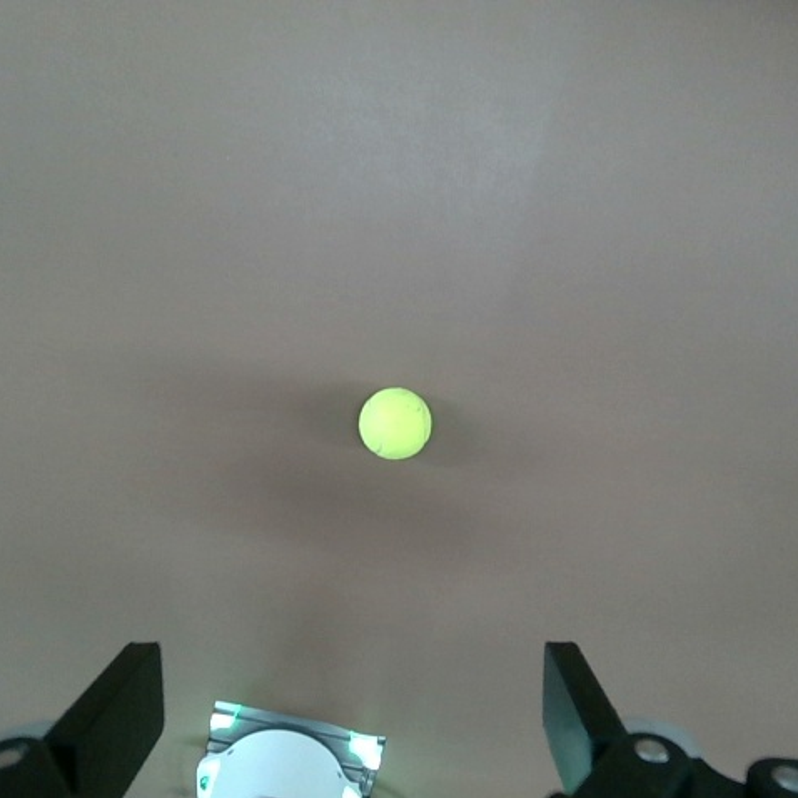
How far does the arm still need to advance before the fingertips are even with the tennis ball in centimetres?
41.7 cm more.
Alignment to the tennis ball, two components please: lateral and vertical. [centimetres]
Go 1.0 cm right and 1.8 cm up.
